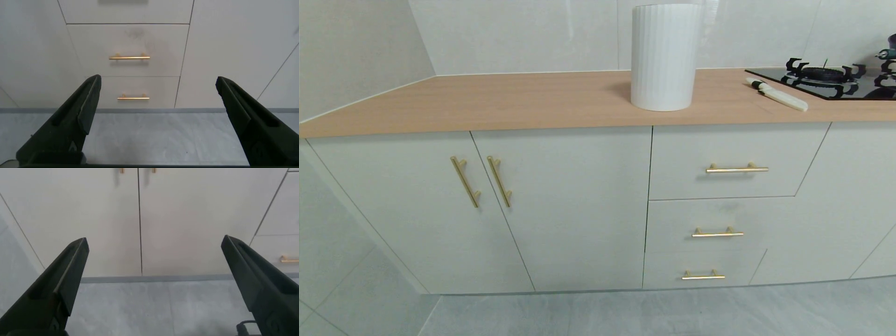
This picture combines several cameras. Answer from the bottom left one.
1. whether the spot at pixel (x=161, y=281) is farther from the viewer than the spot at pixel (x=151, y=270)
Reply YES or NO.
YES.
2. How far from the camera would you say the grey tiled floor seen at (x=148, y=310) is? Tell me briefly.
Roughly 82.6 cm from the viewpoint.
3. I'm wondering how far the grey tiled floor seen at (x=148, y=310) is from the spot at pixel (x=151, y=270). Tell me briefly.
approx 19.0 cm
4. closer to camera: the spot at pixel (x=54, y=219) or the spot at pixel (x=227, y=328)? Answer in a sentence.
The nearer one is the spot at pixel (x=54, y=219).
